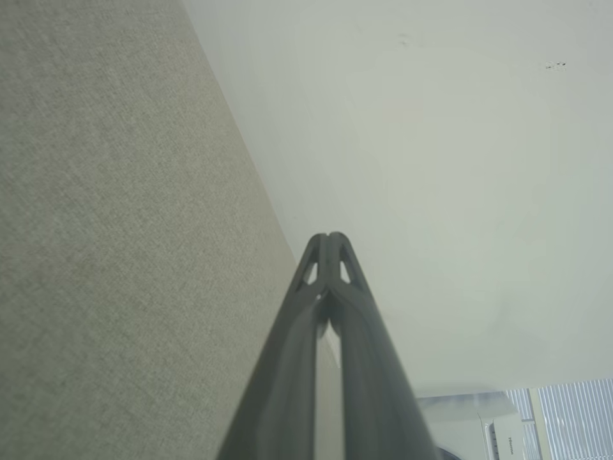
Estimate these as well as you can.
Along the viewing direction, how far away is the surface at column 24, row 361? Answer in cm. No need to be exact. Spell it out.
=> Fourteen centimetres
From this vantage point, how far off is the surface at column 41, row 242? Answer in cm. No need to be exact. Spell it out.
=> Fifteen centimetres
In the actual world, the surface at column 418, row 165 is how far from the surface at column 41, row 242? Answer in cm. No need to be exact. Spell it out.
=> Fifty-nine centimetres
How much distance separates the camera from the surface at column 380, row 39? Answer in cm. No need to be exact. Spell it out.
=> Forty-nine centimetres
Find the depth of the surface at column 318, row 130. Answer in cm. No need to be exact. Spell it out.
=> Sixty centimetres
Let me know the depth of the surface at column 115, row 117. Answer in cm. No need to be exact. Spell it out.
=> Twenty centimetres
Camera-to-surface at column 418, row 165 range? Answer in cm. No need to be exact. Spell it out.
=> Sixty-one centimetres
